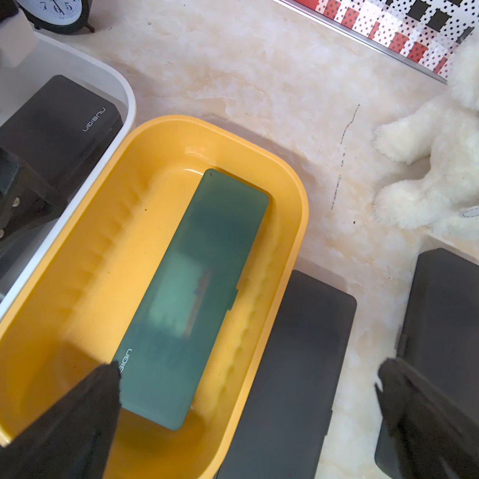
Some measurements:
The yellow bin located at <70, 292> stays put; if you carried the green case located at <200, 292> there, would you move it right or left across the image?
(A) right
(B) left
B
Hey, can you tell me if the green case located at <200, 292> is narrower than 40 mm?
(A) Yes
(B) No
B
